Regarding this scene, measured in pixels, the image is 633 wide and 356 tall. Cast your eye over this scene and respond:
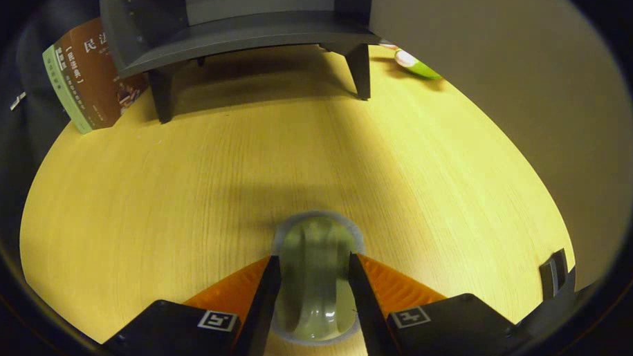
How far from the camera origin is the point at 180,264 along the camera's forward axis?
161 mm

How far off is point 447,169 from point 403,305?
22.8 centimetres

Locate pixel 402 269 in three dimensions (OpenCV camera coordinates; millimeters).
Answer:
(75, 94, 170)

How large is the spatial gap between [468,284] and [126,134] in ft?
1.742

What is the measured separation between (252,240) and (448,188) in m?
0.221

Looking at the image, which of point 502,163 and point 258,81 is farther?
point 258,81

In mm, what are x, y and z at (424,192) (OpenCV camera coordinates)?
(119, 20, 226)

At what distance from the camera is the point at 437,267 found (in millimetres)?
168

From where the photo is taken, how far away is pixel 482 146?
0.282 metres

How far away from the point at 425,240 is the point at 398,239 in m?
0.028

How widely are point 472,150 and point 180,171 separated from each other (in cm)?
40.3

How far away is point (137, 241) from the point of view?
167 millimetres

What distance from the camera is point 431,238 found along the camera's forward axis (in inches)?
7.44

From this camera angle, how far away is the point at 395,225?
20.0 cm

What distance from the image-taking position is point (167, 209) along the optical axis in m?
0.197

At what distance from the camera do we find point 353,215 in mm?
206

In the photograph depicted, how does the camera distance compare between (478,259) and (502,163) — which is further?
(502,163)

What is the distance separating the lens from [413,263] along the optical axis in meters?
0.173

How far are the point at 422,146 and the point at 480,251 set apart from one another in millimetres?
175

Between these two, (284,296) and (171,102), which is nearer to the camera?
(284,296)

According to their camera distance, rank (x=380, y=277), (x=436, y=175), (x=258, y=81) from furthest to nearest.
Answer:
(x=258, y=81)
(x=436, y=175)
(x=380, y=277)

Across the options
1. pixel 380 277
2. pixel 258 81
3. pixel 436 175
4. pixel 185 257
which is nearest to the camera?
pixel 380 277

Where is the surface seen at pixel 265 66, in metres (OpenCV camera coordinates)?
(-0.111, -0.279, 0.421)
